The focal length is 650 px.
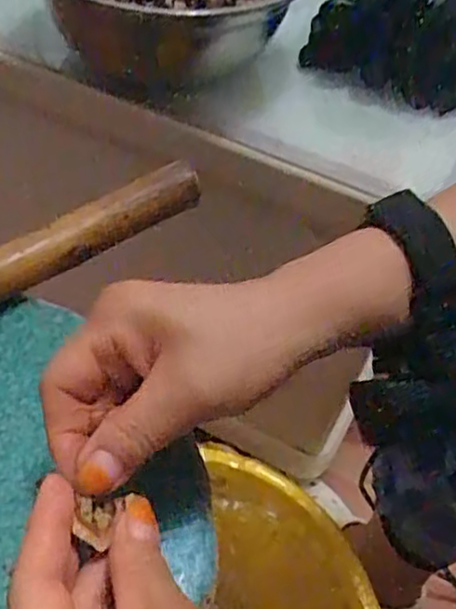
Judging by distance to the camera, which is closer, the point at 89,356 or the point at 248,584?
the point at 89,356

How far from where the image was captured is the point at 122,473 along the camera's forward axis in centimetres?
24.5

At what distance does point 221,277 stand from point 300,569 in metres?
0.240

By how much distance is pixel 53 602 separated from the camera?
189 mm

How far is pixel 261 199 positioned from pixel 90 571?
32.2 centimetres

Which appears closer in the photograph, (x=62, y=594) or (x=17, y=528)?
(x=62, y=594)

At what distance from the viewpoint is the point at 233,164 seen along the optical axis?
0.486 meters

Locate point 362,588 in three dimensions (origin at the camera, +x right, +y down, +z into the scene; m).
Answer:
(0.097, 0.205, 0.462)

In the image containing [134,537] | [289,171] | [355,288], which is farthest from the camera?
[289,171]

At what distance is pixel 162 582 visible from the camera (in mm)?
216

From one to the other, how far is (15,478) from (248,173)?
28.4 cm

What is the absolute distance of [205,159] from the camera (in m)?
0.485

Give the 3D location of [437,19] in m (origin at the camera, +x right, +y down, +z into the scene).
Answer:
(0.155, -0.211, 0.535)

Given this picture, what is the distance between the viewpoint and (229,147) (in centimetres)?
48.4

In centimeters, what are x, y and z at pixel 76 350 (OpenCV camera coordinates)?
(-6.0, 1.8, 25.2)

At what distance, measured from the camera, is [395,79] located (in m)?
0.531

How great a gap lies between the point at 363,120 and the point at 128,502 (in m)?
0.375

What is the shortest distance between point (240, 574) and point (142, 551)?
319 millimetres

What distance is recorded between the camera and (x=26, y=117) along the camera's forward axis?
605 millimetres

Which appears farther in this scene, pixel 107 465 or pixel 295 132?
pixel 295 132

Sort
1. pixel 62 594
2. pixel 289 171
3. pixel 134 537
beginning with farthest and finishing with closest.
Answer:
1. pixel 289 171
2. pixel 134 537
3. pixel 62 594

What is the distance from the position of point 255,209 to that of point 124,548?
0.317 metres

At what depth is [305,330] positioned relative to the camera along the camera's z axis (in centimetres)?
26.5
